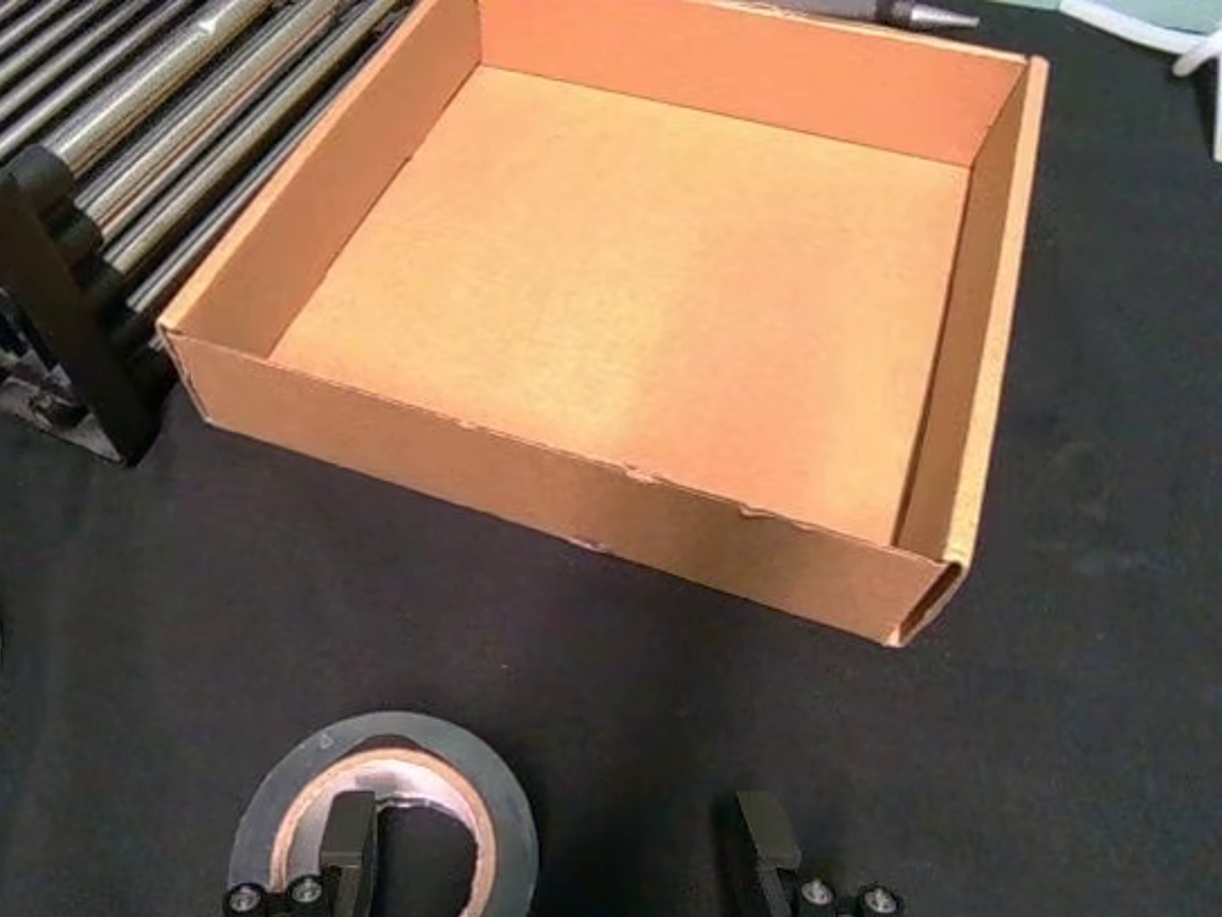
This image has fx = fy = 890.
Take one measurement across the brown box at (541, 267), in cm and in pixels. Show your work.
Physical span ≈ 20.2 cm
Edge pixels: (249, 209), (1002, 359)
Span in pixels = sqrt((1002 - 249)^2 + (359 - 209)^2) = 768 px
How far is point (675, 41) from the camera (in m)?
0.314
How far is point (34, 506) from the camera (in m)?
0.245
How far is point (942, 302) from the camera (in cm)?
27.6
